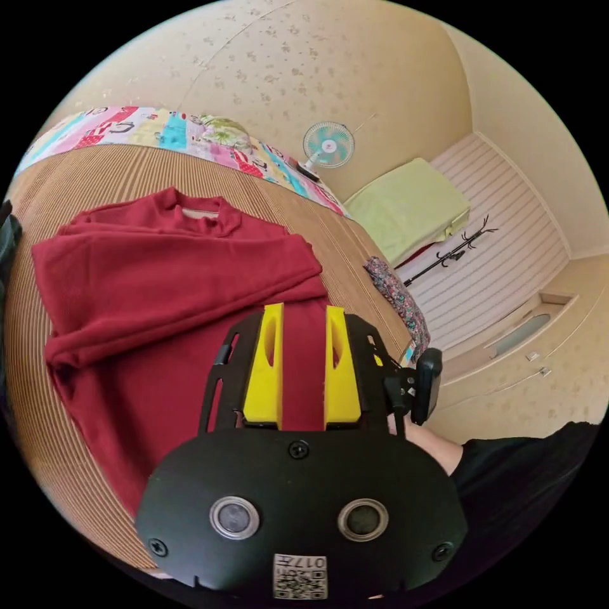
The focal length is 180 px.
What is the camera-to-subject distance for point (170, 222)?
231 mm

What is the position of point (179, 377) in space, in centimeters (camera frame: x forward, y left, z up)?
(15.8, 13.8, -7.2)

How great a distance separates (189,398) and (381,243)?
2.33 meters

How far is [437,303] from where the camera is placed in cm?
221.0

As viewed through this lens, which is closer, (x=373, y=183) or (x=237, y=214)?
(x=237, y=214)

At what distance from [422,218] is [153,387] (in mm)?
2512

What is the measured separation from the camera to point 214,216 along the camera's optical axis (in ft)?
1.04

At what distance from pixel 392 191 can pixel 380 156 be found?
476 millimetres

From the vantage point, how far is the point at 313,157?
109.6 cm

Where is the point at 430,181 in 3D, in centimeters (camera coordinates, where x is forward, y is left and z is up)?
(155.2, -154.8, 160.6)

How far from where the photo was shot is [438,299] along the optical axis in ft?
7.16

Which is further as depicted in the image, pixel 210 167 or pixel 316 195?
pixel 316 195

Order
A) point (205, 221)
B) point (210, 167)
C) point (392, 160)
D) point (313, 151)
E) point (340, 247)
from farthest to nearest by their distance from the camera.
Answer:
point (392, 160) → point (313, 151) → point (340, 247) → point (210, 167) → point (205, 221)

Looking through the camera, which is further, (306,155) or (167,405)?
(306,155)

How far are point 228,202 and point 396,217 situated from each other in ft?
7.10

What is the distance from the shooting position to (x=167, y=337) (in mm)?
166

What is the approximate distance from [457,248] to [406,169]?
1.22m

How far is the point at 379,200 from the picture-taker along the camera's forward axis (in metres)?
1.90

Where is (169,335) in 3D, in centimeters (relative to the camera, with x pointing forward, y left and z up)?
(16.8, 15.5, -2.8)

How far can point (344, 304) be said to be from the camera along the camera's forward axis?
51.0 centimetres

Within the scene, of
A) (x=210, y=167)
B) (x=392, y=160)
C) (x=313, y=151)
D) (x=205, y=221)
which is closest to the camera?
(x=205, y=221)

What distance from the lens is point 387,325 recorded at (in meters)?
0.66

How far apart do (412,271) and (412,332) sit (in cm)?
192.5
